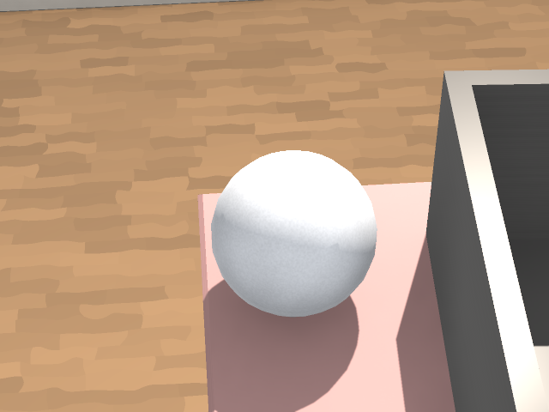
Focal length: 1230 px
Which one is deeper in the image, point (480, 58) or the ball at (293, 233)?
point (480, 58)
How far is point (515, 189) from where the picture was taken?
17 inches
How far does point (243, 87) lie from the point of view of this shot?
72 inches
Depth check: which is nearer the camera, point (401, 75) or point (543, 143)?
point (543, 143)
